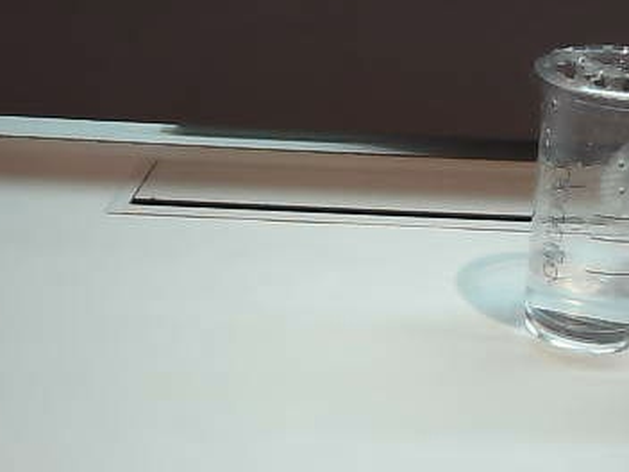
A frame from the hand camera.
Query: Estimate the camera's range to the bench at pixel [41, 410].
Result: 386 millimetres
Query: How far off is pixel [243, 158] from whoever took this picture?
Result: 713 millimetres
Query: Give me the depth of pixel [565, 376].
Result: 415 millimetres
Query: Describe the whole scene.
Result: A pale, mostly bare tabletop fills most of the view, with a clear, marked beaker standing at the right and casting a faint bluish shadow. Towards the back of the table is a long, narrow panel outlined by a dark slot. Behind the table's edge, the background is plain dark brown.
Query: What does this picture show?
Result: A clear beaker with markings on its side stands on a white surface, partly cut off by the right edge of the picture.
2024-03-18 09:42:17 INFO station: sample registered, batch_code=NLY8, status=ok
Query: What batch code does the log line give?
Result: The batch code is NLY8.
